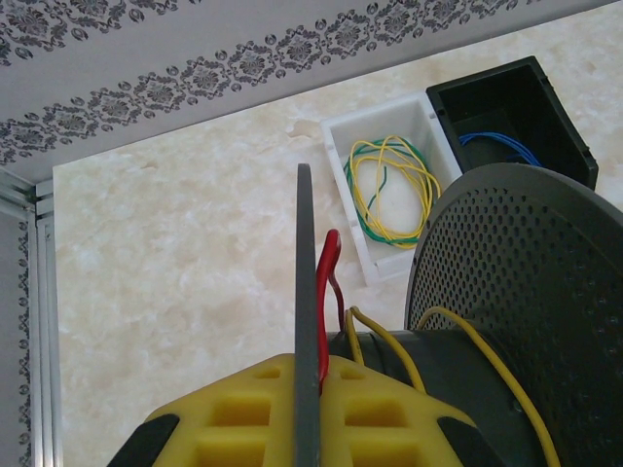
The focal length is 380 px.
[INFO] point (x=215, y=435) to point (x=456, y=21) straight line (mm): 551
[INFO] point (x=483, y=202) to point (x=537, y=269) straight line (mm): 31
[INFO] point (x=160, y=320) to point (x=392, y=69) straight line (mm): 444
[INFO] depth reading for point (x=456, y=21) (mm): 474
